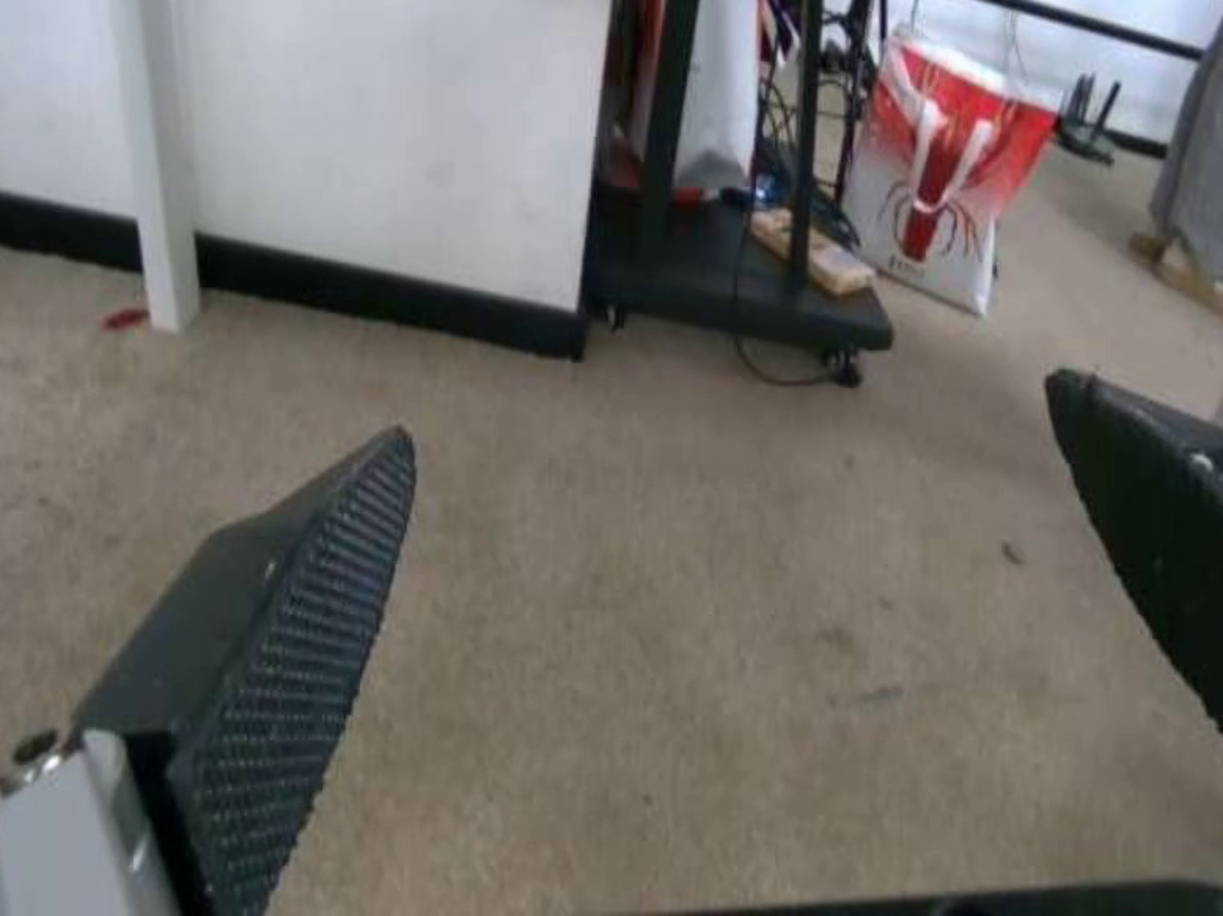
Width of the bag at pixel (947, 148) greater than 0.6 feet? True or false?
true
